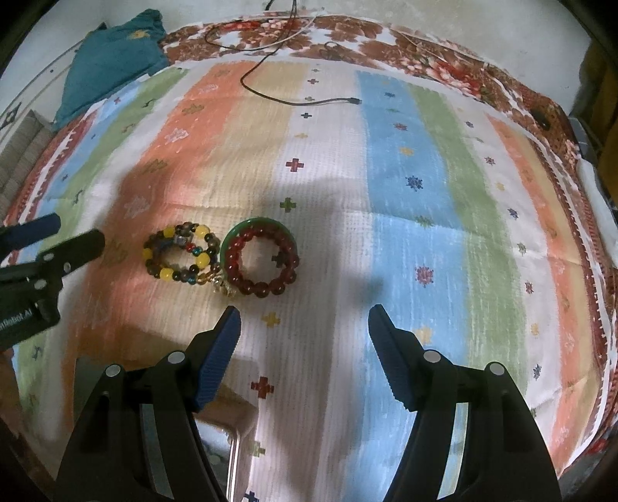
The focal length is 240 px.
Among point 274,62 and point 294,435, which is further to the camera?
point 274,62

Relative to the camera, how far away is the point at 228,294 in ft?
0.652

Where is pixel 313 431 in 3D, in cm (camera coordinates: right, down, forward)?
(0.4, 14.2, 15.0)

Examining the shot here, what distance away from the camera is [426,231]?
0.228 metres

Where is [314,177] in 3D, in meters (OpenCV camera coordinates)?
(0.006, -0.083, 0.251)

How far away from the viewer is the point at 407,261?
0.215 metres

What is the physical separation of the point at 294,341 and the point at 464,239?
213 mm

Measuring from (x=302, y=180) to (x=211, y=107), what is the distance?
226 mm

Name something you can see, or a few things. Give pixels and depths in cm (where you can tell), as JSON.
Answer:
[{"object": "red bracelet", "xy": [262, 262]}, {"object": "striped cloth", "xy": [405, 154], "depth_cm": 28.0}]

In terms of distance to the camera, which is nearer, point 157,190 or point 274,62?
point 157,190

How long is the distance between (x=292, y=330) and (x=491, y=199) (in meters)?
0.324

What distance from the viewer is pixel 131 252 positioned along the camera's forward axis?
20.5cm

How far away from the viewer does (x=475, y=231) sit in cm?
23.6

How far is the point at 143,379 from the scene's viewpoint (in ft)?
0.200

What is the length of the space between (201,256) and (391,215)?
191 millimetres

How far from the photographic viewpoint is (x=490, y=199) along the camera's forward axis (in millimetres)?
265

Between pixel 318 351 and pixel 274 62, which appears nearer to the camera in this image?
pixel 318 351

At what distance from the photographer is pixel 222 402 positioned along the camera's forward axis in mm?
149
